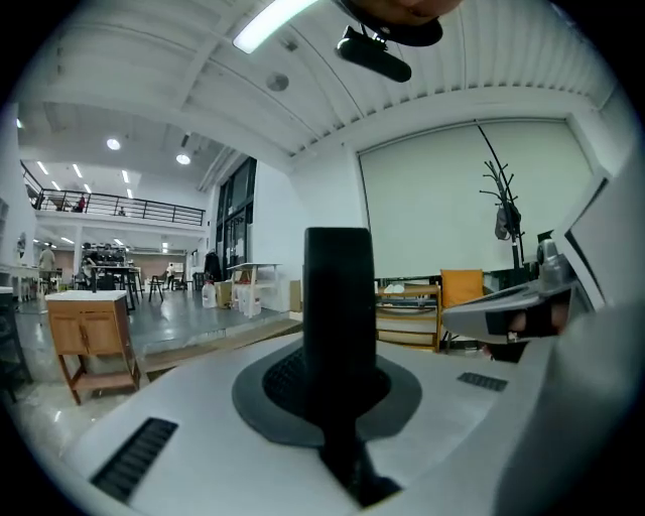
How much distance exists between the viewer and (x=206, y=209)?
5.65 metres

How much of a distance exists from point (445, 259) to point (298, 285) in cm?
199.7

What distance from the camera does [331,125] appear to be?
6.008 ft

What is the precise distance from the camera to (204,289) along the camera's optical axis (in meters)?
2.50

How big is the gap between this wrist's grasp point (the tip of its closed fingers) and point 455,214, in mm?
2016

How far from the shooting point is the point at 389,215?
5.945ft

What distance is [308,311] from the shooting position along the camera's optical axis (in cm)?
6.8

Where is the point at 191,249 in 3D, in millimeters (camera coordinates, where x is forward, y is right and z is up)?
(5391, -5569, 364)

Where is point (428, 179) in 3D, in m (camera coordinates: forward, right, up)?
(1.521, 1.305, 0.955)

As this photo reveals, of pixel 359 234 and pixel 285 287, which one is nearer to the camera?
pixel 359 234

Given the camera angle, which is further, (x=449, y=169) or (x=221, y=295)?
(x=221, y=295)

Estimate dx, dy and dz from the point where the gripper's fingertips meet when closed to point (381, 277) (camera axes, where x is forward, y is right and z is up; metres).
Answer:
(1.731, 0.742, -0.196)

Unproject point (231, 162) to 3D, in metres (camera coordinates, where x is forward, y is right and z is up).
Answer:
(4.245, -3.073, 3.240)

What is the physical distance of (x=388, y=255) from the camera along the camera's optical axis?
1805 mm

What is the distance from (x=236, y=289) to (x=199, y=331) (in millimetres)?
1064

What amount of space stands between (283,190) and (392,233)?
2042 mm

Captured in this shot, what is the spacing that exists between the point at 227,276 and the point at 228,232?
1.50 m

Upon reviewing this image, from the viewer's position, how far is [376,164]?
1.91m

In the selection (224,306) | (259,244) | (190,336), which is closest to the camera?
(190,336)

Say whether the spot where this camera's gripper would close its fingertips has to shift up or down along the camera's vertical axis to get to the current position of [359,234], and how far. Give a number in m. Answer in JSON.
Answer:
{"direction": "up", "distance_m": 0.064}

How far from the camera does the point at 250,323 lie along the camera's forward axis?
176.6cm

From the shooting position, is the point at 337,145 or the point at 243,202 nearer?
the point at 337,145

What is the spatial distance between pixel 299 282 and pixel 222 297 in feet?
5.17

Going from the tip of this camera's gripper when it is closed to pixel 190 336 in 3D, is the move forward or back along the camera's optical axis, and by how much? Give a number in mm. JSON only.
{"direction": "forward", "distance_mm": 1096}

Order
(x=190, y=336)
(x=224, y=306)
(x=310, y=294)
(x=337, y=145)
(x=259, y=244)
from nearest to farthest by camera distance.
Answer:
(x=310, y=294), (x=190, y=336), (x=337, y=145), (x=224, y=306), (x=259, y=244)

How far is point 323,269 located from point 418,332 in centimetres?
180.7

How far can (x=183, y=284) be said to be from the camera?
199.47 inches
